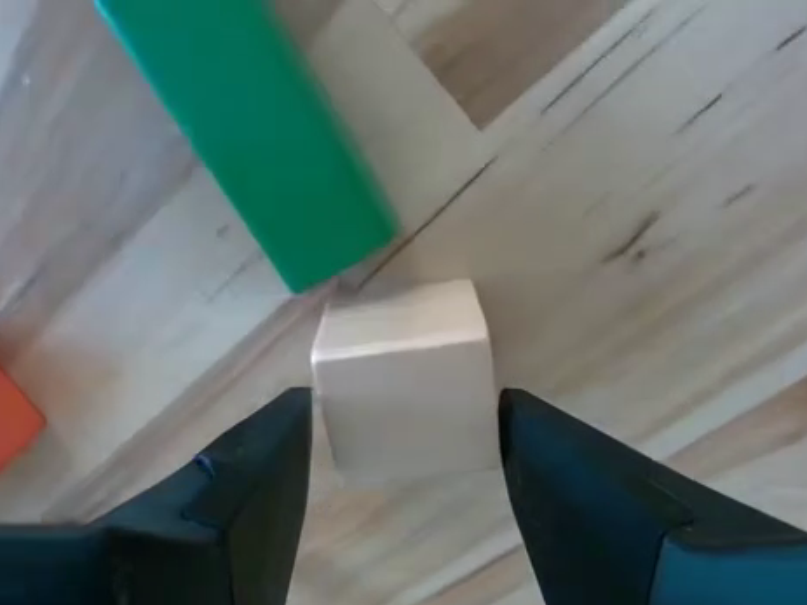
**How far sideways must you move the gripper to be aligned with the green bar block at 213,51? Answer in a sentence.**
The left/right displacement of the green bar block at 213,51 relative to the tool tip is 3.5 cm left.

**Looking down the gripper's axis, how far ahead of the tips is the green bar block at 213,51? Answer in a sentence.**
The axial distance from the jaws to the green bar block at 213,51 is 0.6 cm.

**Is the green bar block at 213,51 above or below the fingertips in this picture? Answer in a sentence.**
In the picture, the green bar block at 213,51 is above the fingertips.

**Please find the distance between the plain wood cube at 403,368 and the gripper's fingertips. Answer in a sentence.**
The separation between the fingertips and the plain wood cube at 403,368 measures 1.6 cm.

